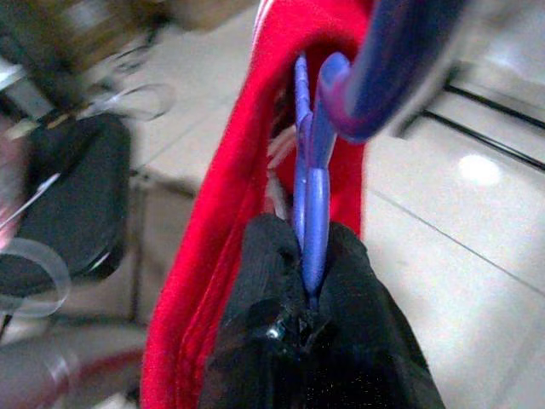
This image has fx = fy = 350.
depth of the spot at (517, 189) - 86.6 cm.
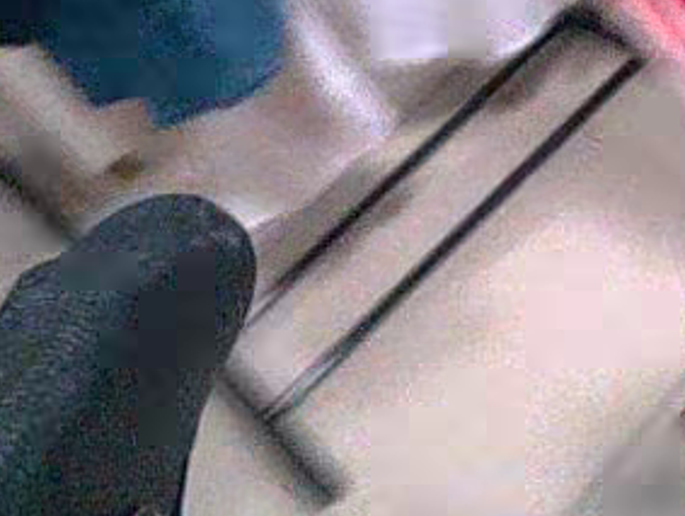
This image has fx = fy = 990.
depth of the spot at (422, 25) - 105.5 cm.
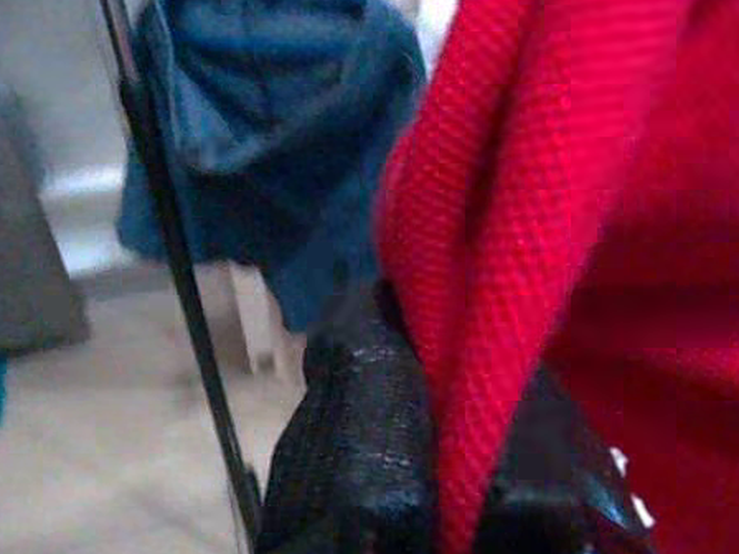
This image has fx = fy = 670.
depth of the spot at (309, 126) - 55.3 cm.
